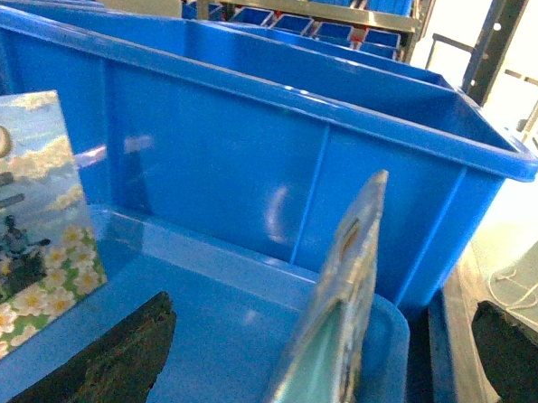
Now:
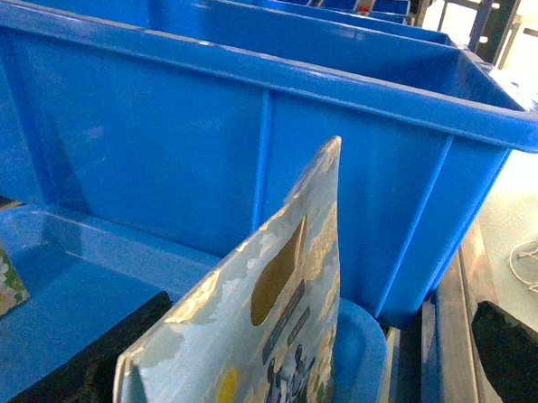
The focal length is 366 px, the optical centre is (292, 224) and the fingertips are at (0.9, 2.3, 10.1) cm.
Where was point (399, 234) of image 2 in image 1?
[417, 243]
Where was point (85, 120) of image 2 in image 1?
[157, 134]
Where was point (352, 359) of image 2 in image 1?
[381, 338]
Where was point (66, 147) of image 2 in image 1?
[140, 157]
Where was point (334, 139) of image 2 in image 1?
[382, 172]
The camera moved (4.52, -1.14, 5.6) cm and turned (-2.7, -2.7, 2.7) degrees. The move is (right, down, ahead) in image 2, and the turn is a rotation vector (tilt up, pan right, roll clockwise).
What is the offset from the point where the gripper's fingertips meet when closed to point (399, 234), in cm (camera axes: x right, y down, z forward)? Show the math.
Same point in image 1: (417, 243)
Lens distortion: small
Without the rotation = (417, 243) rotated by (2.7, 2.7, -2.7) degrees = (437, 220)
Parallax in x = 437 - 399 = 38 px
Pixels from centre = 437 - 292 = 145 px
Depth = (focal length * move right - pixels from centre * move ahead) / parallax = (366 * 4.52 - 145 * 5.6) / 38 = (1654.32 - 812) / 38 = 842.32 / 38 = 22.2 cm
Right of the camera = (x - centre x) * depth / focal length = (399 - 292) * 22.2 / 366 = 6.5 cm
Down from the camera = (y - centre y) * depth / focal length = (234 - 224) * 22.2 / 366 = 0.6 cm
Offset = (right, down, depth) - fingertips = (6.5, 0.6, 22.2) - (0.9, 2.3, 10.1) = (5.6, -1.7, 12.1) cm
Between the fingers? no
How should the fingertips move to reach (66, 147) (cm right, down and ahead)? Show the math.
Same point in image 1: (140, 157)
Lens distortion: small
Without the rotation = (140, 157) rotated by (2.7, 2.7, -2.7) degrees = (155, 147)
Parallax in x = 155 - 66 = 89 px
Pixels from centre = 155 - 292 = -137 px
Depth = (focal length * move right - pixels from centre * move ahead) / parallax = (366 * 4.52 - (-137) * 5.6) / 89 = (1654.32 - (-767.2)) / 89 = 2421.52 / 89 = 27.2 cm
Right of the camera ~ -17.0 cm
Down from the camera ~ -5.8 cm
Offset = (right, down, depth) - fingertips = (-17.0, -5.8, 27.2) - (0.9, 2.3, 10.1) = (-17.9, -8.1, 17.1) cm
Between the fingers? no
